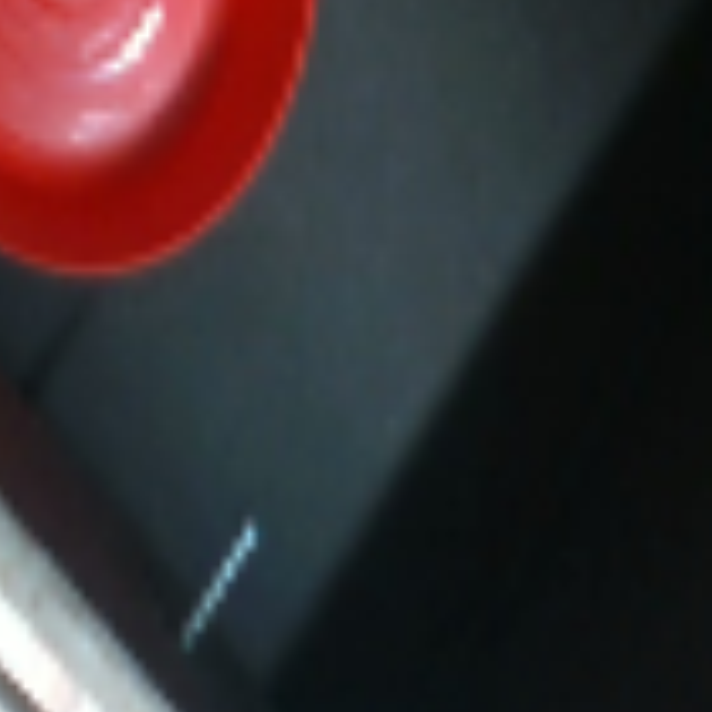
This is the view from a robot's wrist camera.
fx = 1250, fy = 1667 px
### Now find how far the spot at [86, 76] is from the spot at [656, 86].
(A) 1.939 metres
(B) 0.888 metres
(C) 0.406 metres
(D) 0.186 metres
(D) 0.186 metres

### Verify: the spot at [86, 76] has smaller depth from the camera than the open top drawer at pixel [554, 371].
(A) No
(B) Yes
(B) Yes

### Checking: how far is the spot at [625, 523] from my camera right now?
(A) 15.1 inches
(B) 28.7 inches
(A) 15.1 inches

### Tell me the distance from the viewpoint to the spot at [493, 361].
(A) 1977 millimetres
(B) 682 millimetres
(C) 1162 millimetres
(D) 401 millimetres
(D) 401 millimetres

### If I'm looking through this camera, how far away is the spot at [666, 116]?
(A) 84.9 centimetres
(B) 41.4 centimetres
(B) 41.4 centimetres

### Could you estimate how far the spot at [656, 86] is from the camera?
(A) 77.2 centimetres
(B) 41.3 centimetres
(B) 41.3 centimetres

